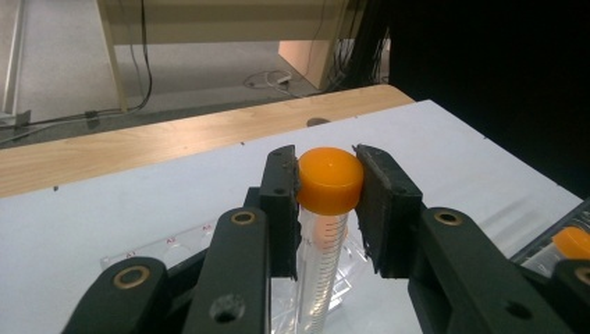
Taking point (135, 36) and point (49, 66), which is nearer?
point (135, 36)

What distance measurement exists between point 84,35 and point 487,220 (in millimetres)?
2520

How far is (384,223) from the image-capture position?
0.079m

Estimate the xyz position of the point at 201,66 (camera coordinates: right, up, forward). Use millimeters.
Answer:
(-589, 640, 1923)

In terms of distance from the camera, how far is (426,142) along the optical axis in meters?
0.468

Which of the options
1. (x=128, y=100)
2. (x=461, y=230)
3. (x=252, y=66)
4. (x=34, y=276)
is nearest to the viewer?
(x=461, y=230)

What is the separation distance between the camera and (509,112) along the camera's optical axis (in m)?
1.001

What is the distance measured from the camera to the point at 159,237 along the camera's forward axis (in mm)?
271

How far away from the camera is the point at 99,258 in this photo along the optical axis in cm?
24.8

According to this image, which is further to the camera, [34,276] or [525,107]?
[525,107]

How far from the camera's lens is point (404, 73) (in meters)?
1.382

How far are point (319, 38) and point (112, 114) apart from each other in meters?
1.138

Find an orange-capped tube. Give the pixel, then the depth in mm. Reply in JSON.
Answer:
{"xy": [327, 209], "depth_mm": 97}

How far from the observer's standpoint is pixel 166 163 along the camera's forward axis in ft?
1.115

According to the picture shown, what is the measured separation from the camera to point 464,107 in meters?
1.144

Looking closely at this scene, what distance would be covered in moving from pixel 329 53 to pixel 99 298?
185.7 cm

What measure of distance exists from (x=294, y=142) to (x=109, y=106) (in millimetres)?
1435

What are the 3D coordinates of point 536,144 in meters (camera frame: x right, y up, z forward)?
(0.775, 0.071, 0.952)
